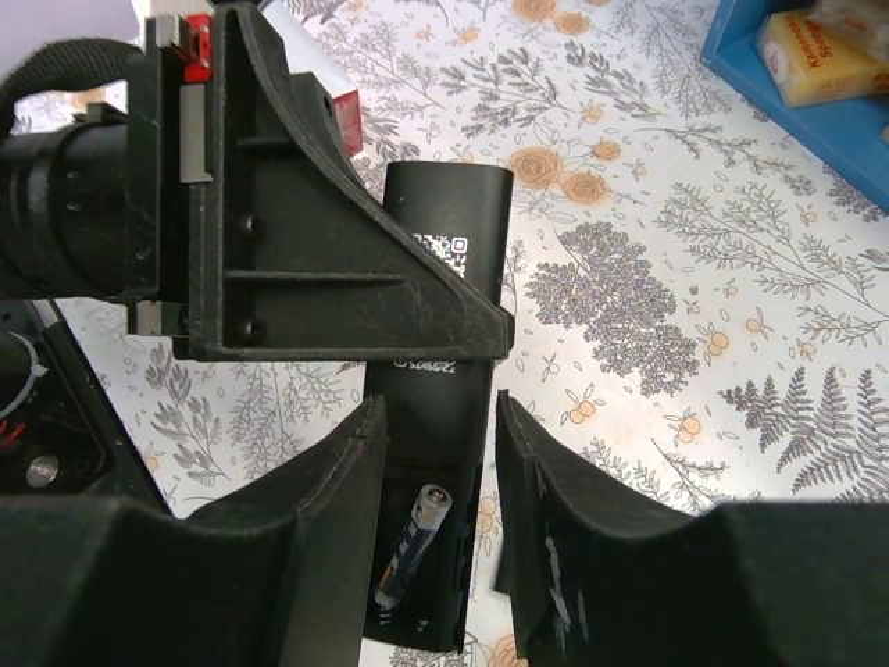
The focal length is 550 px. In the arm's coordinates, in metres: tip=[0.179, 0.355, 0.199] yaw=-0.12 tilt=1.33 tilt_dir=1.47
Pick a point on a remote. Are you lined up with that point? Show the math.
Remote: pixel (466, 209)
Spot straight below the gripper: (445, 423)
Offset right in the picture ≈ 0.009 m
Offset up in the picture ≈ 0.056 m
Picture right, in the arm's axes = (cos(yaw), sin(yaw)) = (cos(-0.12), sin(-0.12)) = (0.993, -0.120)
Picture up, in the arm's axes = (-sin(yaw), cos(yaw)) = (0.120, 0.993)
Move = offset right × picture right + offset up × picture up = 0.009 × (0.993, -0.120) + 0.056 × (0.120, 0.993) = (0.016, 0.055) m
Goal = tip + move = (0.179, 0.355) + (0.016, 0.055) = (0.195, 0.410) m
Length of the move = √(0.016² + 0.055²) = 0.057 m
Lined up (within 0.02 m)? 0.057 ≥ 0.02, so no
